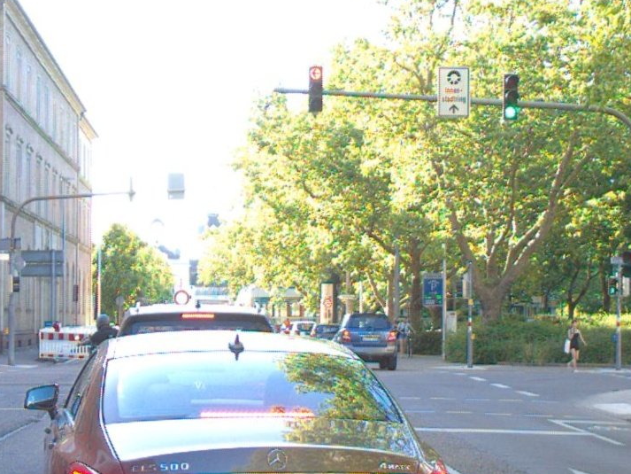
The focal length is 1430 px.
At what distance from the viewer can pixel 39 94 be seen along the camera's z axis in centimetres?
6882

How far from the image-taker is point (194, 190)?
4784cm

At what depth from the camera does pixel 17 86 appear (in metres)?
60.7

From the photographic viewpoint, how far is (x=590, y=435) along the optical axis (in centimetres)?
2011

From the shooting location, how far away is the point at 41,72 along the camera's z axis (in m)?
69.0

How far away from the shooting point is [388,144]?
57614 mm

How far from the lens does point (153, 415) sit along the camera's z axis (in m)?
6.12
